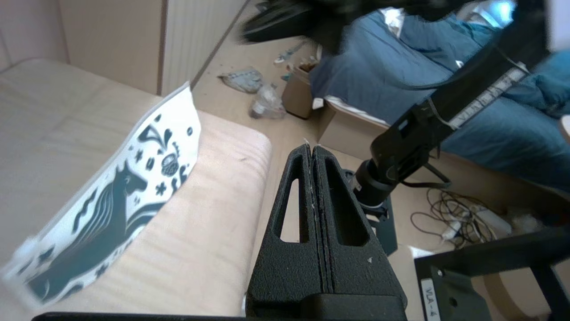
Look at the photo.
Query: Tell me the distance from the camera to the surface at (24, 161). Report lengths in feet. A rough figure will do.
Result: about 1 foot
Query: what depth is the surface at (295, 106) at
Report lengths in feet. A rough figure will do.
Result: about 6 feet
Query: Measure the straight-line distance from the surface at (295, 21) to the surface at (425, 219). Report lengths in feet. A rough figure will do.
Result: about 5 feet
Query: Please verify whether the lens is less than 2 feet from the surface at (256, 111). Return a boolean.
Result: false
Query: The surface at (227, 62): more than 9.6 feet from the lens or not? Return a boolean.
Result: false
